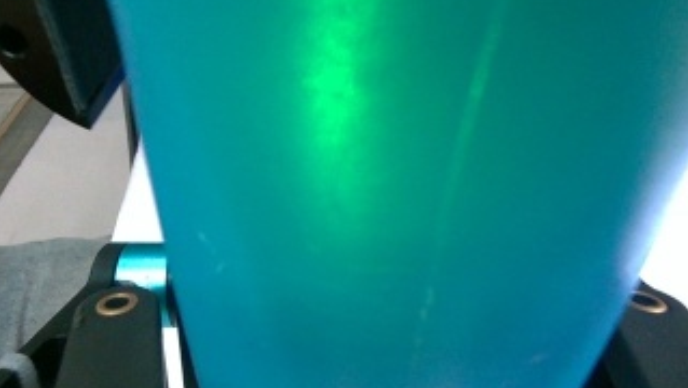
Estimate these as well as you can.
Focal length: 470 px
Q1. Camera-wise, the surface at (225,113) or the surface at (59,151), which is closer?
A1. The closer one is the surface at (225,113).

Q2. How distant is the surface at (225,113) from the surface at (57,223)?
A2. ~1181 mm

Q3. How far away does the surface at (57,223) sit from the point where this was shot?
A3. 1022 mm or so.

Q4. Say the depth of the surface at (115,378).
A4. Depth: 56 mm.

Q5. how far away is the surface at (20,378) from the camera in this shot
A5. Around 65 mm.

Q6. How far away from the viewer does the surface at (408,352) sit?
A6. Its depth is about 54 mm.

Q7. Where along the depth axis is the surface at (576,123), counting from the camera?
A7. 41 mm.

